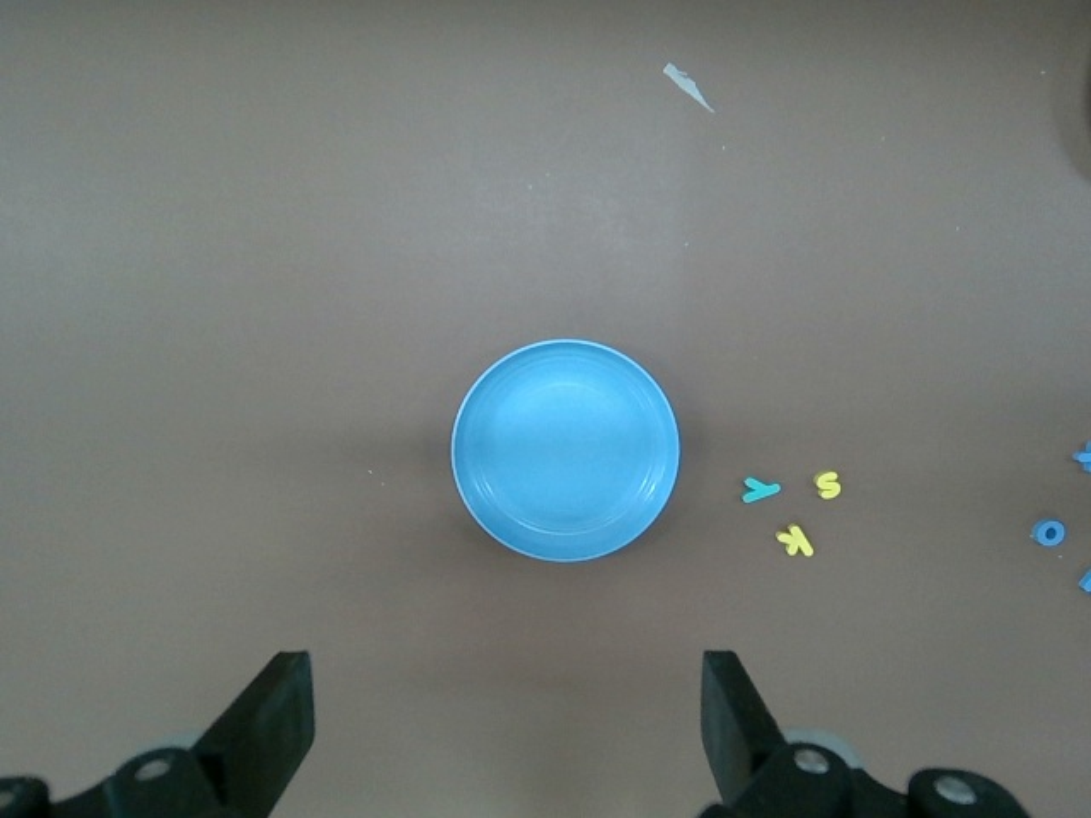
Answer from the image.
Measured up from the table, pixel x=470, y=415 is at seventeen millimetres.
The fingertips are four hundred thirty-four millimetres off the table.
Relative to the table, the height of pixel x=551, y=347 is seventeen millimetres.
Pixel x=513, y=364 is sixteen millimetres above the table.
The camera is five hundred eighty-six millimetres above the table.
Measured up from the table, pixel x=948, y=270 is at zero millimetres.
